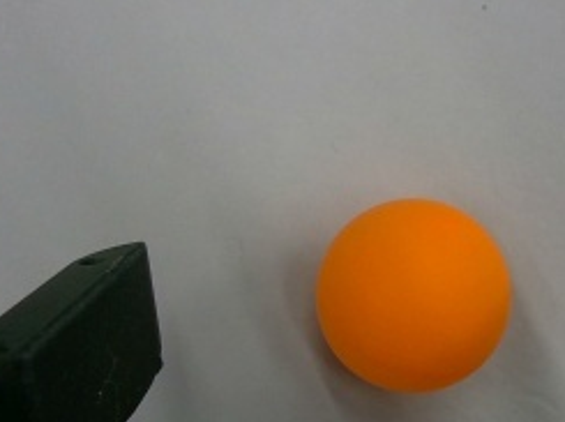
Looking at the orange ball at pixel <413, 296>, how wide is it?

38 mm

The orange ball at pixel <413, 296> — depth?

95 mm

